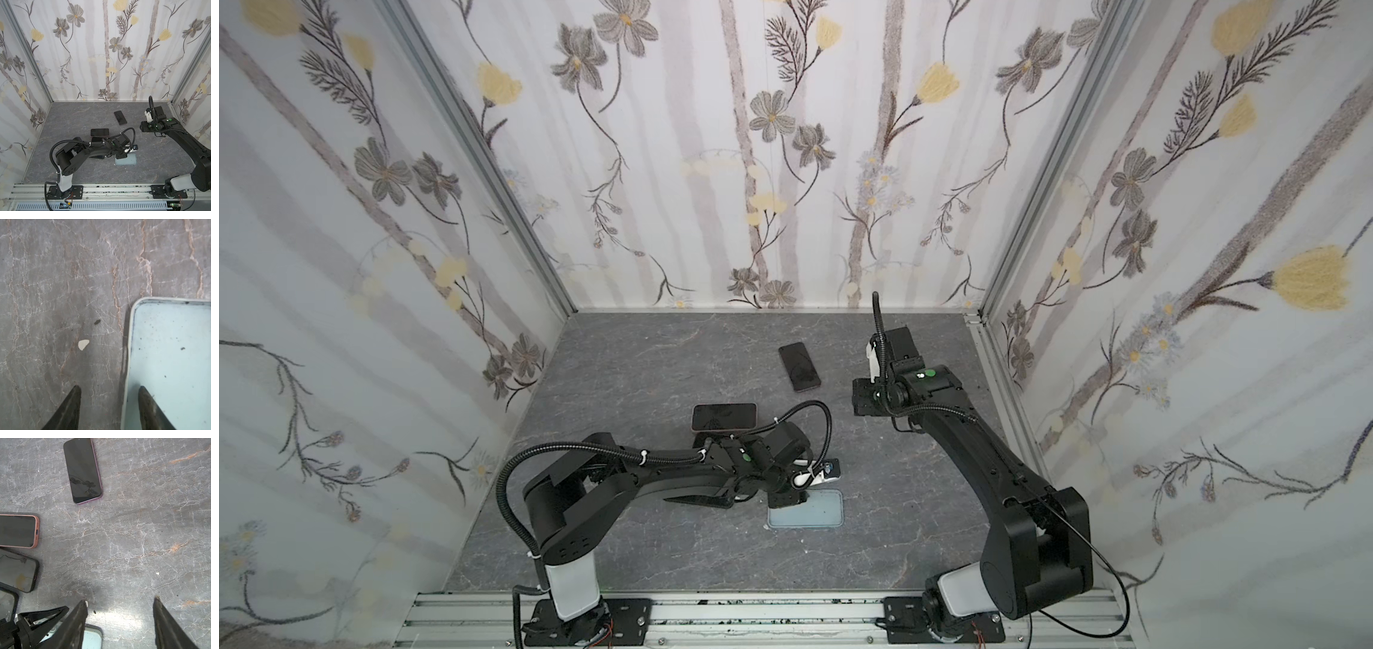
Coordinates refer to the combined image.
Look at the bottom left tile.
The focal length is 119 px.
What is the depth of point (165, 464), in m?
0.252
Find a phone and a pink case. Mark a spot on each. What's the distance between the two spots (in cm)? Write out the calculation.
Phone: at (82, 471), depth: about 27.1 cm
Pink case: at (10, 531), depth: about 29.1 cm
Gap across the image: about 22.3 cm
Depth gap = 29.1 - 27.1 = 2.0 cm
Distance = sqrt(gap across the image^2 + depth gap^2) = sqrt(22.3^2 + 2.0^2) = 22.4 cm
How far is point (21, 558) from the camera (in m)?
0.281
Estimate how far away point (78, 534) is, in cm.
27.2
